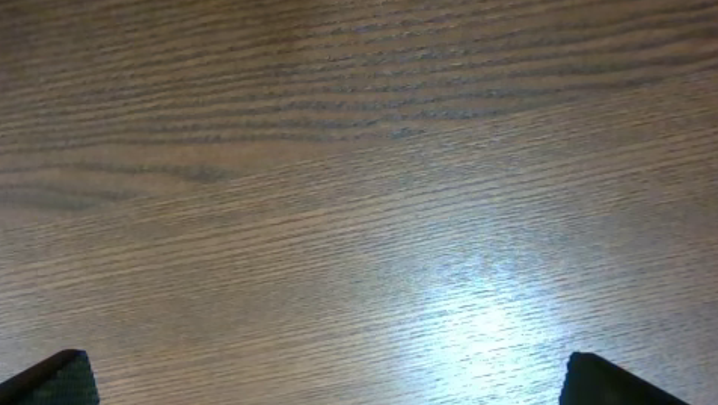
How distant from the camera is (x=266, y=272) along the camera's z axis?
7.58 inches

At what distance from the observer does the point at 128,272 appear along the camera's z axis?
0.607 feet

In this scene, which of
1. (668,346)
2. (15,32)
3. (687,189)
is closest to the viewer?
(15,32)

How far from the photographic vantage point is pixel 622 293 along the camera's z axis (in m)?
0.215

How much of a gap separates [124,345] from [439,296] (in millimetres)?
131

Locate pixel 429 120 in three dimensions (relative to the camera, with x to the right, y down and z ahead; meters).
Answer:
(0.026, -0.030, 0.183)

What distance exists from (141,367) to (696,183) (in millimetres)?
238

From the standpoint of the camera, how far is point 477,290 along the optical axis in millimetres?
207

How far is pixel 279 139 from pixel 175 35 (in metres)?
0.051

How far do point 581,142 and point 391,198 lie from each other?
0.249ft

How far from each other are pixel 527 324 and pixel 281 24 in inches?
6.18

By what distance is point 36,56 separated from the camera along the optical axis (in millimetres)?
159

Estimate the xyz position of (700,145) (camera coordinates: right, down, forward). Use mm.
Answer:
(133, -22, 200)

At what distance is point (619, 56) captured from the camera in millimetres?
186

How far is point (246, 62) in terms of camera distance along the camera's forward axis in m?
0.169

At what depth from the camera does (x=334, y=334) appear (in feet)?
0.670

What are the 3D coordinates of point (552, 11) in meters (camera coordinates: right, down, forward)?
(0.069, -0.068, 0.178)

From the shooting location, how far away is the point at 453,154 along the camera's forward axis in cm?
18.8

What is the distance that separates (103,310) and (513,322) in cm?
16.9

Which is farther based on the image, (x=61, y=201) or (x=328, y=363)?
(x=328, y=363)

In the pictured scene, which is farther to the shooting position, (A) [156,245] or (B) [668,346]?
(B) [668,346]

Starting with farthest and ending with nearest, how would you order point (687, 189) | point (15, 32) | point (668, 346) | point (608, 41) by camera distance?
point (668, 346)
point (687, 189)
point (608, 41)
point (15, 32)

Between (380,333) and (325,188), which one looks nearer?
(325,188)
